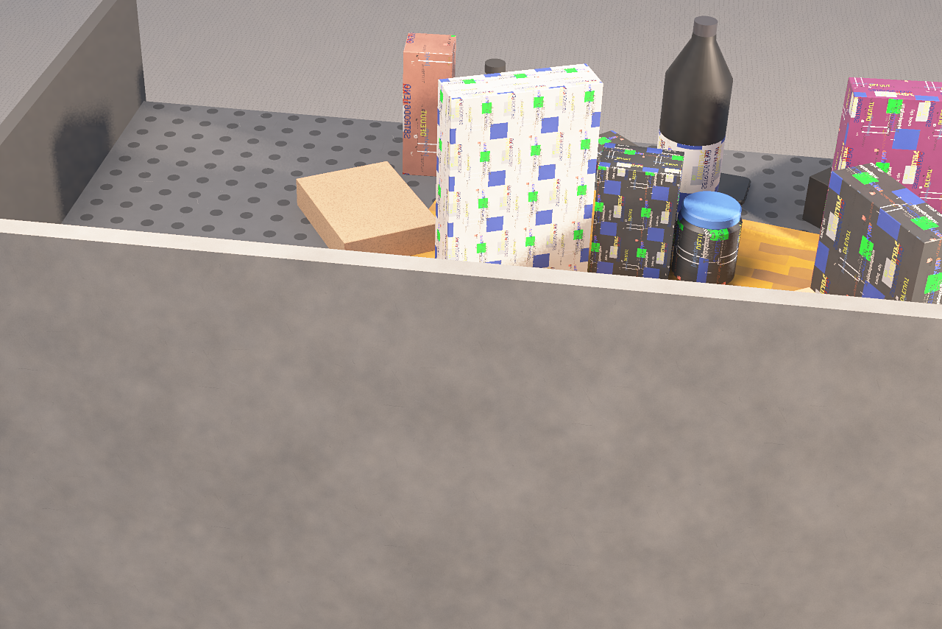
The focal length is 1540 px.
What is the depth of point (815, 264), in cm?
189.4
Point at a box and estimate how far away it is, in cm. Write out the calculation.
Position in the image: (517, 167)
Endpoints: (437, 155), (595, 168)
Size in the image = √((595 − 437)² + (168 − 155)²) = 159 px
Physical size ≈ 20.1 cm
Distance from the camera = focal length × physical size / size in the image = 1540 × 20.1 / 159 = 194.7 cm
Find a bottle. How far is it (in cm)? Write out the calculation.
Position in the image: (697, 109)
Endpoints: (660, 127), (725, 134)
Size in the image = √((725 − 660)² + (134 − 127)²) = 65 px
Physical size ≈ 8.5 cm
Distance from the camera = focal length × physical size / size in the image = 1540 × 8.5 / 65 = 201.4 cm
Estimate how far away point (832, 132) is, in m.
3.761
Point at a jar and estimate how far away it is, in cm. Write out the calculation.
Position in the image: (707, 238)
Endpoints: (676, 233), (739, 241)
Size in the image = √((739 − 676)² + (241 − 233)²) = 64 px
Physical size ≈ 8.0 cm
Distance from the camera = focal length × physical size / size in the image = 1540 × 8.0 / 64 = 192.5 cm
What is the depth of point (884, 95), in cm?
182.8
